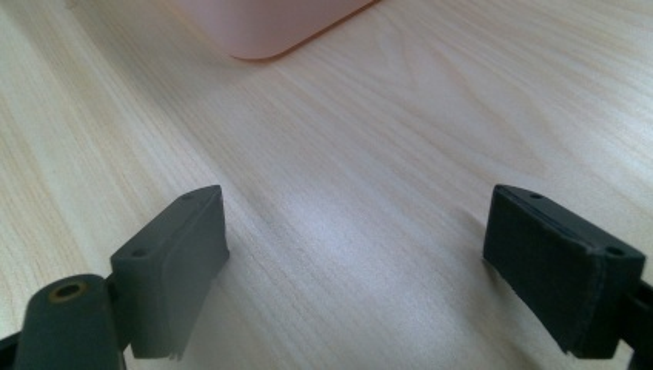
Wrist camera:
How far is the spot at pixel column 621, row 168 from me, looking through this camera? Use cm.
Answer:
The depth is 11.9 cm.
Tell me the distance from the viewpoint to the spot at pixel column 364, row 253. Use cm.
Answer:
Its depth is about 10.6 cm.
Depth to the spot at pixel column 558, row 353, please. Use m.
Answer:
It's 0.093 m away.
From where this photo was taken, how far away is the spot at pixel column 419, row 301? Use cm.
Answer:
It's 9.9 cm away.
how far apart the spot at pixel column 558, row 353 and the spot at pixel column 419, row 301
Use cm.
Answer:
Best guess: 4.0 cm.
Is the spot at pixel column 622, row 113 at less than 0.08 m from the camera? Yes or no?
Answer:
No.
